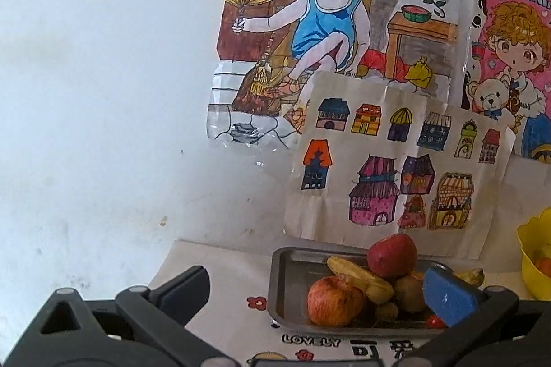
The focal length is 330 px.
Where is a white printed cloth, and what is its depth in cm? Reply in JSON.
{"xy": [233, 300], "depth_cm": 40.3}
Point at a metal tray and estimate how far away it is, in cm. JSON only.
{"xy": [289, 272], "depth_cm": 48.9}
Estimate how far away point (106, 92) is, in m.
0.46
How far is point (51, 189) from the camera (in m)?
0.48
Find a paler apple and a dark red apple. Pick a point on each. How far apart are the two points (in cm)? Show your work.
Paler apple: pixel (335, 302), depth ≈ 35.6 cm
Dark red apple: pixel (391, 255), depth ≈ 43.1 cm
Offset in the image plane ≈ 8.7 cm
Depth offset = 43.1 - 35.6 = 7.5 cm
Distance = √(offset in the image plane² + depth offset²) = √(8.7² + 7.5²) = 11.5 cm
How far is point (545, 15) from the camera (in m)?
0.47
